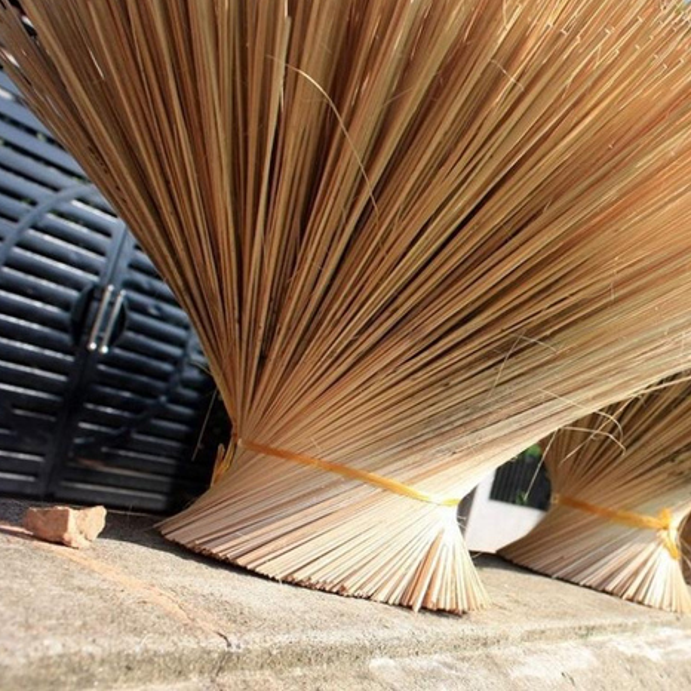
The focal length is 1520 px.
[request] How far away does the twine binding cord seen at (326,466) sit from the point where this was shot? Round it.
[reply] roughly 94 cm
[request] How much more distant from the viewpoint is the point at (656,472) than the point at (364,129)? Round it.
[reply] roughly 47 cm
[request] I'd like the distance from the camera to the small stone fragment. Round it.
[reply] roughly 86 cm
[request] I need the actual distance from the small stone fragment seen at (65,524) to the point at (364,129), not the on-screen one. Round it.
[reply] roughly 28 cm
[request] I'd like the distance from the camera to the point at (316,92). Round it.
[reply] roughly 88 cm
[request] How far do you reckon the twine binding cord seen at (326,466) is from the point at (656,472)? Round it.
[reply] roughly 48 cm
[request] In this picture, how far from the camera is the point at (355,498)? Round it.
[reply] roughly 95 cm
